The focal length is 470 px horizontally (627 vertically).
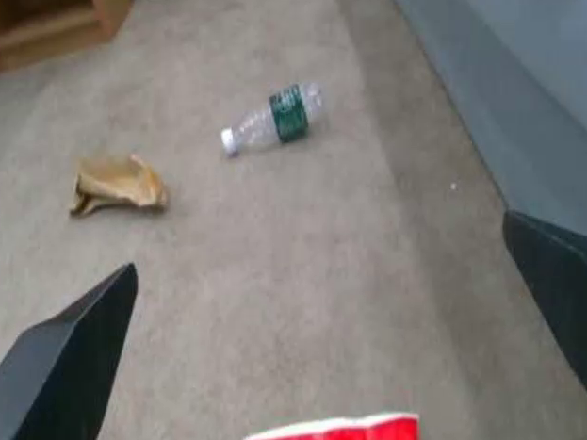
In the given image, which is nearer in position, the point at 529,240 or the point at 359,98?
the point at 529,240

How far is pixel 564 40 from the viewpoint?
324mm

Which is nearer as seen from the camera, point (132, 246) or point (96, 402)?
point (96, 402)

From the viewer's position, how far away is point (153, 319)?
0.58 m

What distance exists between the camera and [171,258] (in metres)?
0.65

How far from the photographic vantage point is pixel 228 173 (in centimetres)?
75.6

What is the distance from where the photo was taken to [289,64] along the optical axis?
965 mm

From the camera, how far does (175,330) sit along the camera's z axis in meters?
0.57

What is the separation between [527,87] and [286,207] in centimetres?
34.0

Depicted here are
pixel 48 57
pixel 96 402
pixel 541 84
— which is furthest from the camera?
pixel 48 57

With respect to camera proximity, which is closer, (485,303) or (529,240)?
(529,240)

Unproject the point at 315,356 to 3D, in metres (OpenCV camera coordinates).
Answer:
(0.023, 0.108, 0.505)

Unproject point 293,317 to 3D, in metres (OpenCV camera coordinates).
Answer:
(0.000, 0.083, 0.544)

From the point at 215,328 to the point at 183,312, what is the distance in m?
0.05

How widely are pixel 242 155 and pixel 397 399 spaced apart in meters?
0.43

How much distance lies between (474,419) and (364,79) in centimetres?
54.9

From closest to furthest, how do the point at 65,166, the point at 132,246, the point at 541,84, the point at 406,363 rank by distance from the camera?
the point at 541,84
the point at 406,363
the point at 132,246
the point at 65,166

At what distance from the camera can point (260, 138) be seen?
0.78 metres

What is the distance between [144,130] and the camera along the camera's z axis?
913mm

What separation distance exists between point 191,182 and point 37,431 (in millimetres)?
697

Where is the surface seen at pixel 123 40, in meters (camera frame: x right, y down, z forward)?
(-0.483, -0.385, 1.291)

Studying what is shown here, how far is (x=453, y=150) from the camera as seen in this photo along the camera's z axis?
675mm

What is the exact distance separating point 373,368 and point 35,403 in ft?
1.41
